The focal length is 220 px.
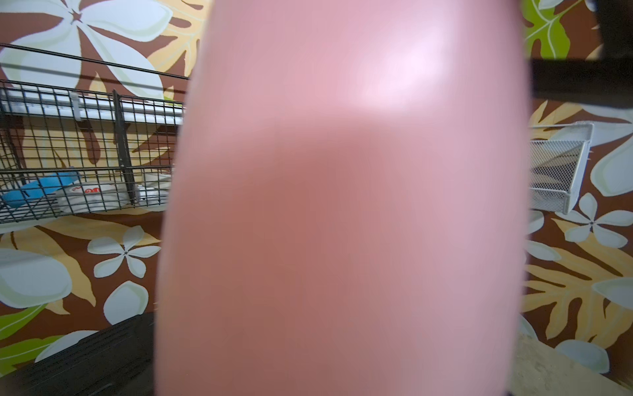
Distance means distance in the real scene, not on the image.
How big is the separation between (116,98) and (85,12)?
0.11m

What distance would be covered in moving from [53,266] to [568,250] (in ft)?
3.12

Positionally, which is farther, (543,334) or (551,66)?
(543,334)

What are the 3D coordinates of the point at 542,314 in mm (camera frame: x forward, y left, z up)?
(515, -531, -259)

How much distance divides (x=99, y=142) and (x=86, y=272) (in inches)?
8.11

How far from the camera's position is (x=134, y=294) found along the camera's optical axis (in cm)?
41.7

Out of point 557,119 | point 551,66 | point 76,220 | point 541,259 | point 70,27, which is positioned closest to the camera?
point 551,66

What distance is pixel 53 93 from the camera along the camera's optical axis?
27.7 cm

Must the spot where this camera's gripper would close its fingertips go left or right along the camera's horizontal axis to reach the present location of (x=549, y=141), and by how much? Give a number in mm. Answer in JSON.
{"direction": "right", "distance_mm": 494}

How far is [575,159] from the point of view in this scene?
1.435ft

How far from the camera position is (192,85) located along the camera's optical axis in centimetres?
6.1

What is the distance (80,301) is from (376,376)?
21.03 inches

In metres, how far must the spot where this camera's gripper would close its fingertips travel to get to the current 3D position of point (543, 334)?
0.73

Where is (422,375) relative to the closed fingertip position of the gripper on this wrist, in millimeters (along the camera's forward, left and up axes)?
(-44, -25, 12)

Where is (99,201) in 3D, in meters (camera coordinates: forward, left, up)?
(0.250, 0.244, -0.006)

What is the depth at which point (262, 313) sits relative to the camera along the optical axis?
5.0 cm

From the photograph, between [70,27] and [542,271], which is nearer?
[70,27]

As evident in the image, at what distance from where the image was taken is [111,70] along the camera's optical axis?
1.071 ft

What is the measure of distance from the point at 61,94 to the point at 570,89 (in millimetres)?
468

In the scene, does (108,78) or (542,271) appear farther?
(542,271)

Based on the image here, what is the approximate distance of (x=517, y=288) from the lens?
6.2 centimetres

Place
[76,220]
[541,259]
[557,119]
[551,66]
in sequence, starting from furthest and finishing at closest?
1. [541,259]
2. [557,119]
3. [76,220]
4. [551,66]

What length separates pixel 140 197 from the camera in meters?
0.27

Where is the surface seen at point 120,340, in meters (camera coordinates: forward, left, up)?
(0.334, 0.295, -0.204)

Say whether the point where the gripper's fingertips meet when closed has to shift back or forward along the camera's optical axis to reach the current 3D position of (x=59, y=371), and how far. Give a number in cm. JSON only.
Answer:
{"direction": "forward", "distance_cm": 19.0}

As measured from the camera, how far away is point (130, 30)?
12.98 inches

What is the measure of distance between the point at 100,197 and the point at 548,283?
0.83 m
